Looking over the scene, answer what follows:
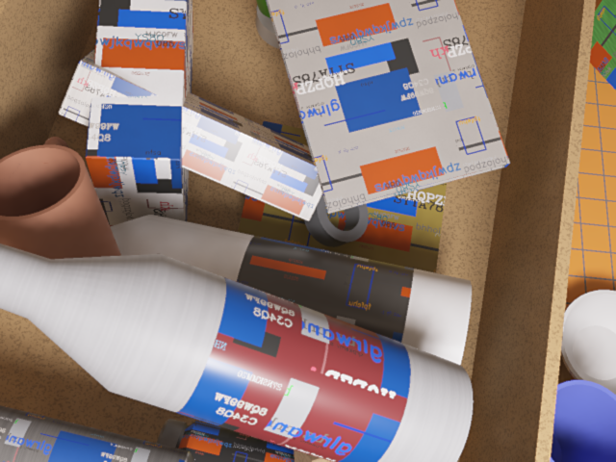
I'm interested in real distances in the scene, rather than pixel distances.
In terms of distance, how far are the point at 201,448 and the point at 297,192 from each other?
186mm

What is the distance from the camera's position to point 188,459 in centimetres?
49.1

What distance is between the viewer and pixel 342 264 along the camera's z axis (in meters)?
0.566

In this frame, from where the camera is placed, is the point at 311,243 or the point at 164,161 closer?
the point at 164,161

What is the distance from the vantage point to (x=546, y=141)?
0.609m

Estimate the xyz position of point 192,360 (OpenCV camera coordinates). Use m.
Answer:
(-0.057, 0.064, 0.408)

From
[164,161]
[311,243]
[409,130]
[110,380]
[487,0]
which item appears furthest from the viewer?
[487,0]

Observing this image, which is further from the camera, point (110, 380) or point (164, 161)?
point (164, 161)

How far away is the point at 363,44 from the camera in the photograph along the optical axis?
0.599 m

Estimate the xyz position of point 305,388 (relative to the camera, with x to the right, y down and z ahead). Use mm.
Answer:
(-1, 81, 424)

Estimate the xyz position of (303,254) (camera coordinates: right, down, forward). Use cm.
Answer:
(-0.3, 1.6, 57.0)

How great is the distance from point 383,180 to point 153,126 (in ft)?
0.530

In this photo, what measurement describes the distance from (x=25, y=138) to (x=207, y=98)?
16.2 cm

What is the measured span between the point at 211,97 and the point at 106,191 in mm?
184

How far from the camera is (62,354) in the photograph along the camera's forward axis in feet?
2.054

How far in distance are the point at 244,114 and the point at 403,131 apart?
18.8 cm

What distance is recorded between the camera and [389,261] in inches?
26.19

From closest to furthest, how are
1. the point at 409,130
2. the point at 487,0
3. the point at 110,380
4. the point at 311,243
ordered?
1. the point at 110,380
2. the point at 409,130
3. the point at 311,243
4. the point at 487,0

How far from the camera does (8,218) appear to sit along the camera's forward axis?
47.5cm

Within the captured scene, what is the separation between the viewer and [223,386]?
0.415m

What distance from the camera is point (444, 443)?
44.7cm

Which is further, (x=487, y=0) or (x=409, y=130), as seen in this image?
(x=487, y=0)

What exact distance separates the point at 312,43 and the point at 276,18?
32mm
